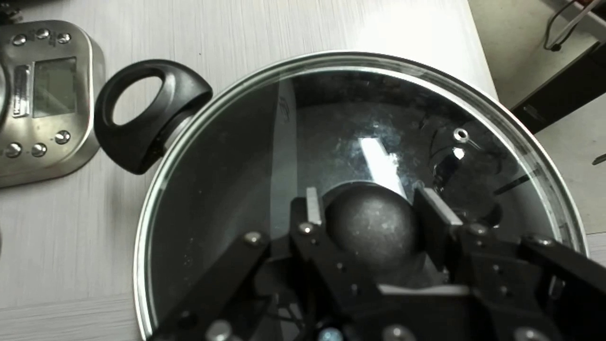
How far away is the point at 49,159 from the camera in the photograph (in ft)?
1.081

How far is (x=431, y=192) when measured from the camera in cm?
15.9

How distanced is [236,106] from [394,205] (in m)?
0.126

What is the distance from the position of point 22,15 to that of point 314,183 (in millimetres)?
418

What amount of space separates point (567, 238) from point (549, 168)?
1.64 inches

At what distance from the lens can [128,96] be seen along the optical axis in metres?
0.367

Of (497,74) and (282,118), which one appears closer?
(282,118)

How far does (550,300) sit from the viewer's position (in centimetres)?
11.8

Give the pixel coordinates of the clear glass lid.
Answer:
(350,113)

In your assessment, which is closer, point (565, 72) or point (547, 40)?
point (565, 72)

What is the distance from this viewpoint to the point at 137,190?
33.9cm

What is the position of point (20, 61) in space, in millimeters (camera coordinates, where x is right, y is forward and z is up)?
(-288, 356, 112)

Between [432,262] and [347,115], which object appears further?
[347,115]

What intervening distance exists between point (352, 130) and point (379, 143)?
2.0cm

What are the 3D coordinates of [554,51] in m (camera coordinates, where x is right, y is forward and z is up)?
(0.974, 1.342, 0.459)

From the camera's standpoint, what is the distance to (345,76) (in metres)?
0.235

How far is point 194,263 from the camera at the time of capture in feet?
0.689

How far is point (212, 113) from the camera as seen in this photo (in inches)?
8.93
